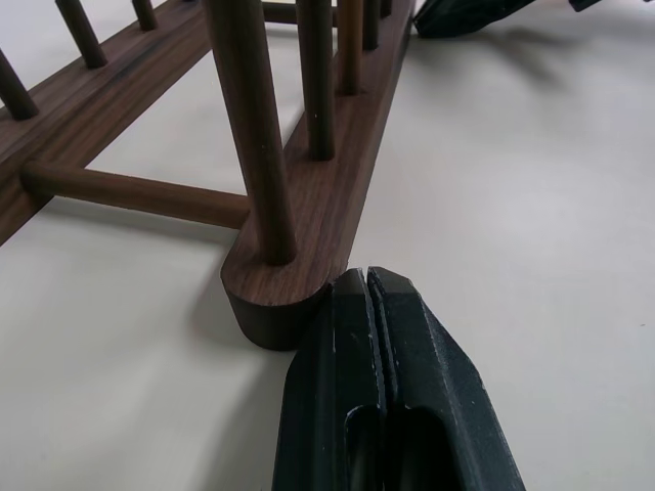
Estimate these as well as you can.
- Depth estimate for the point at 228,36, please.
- 6.1 cm
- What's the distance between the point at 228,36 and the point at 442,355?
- 6.1 cm
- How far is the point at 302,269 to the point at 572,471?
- 7.0 cm
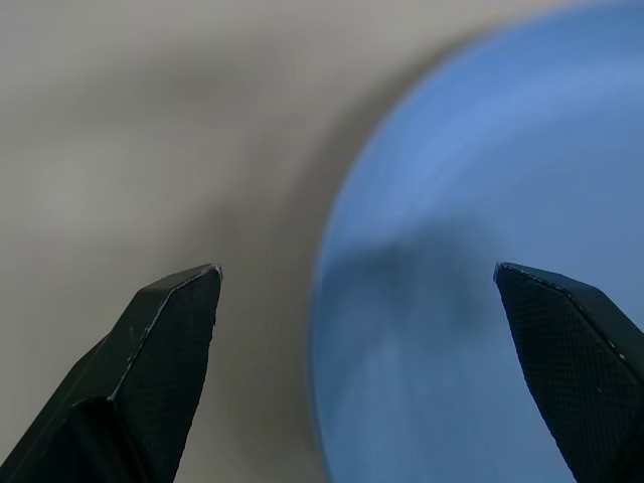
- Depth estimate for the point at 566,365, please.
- 7.4 cm
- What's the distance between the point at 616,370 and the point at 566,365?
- 1.2 cm
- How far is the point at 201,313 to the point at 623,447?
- 8.0 cm
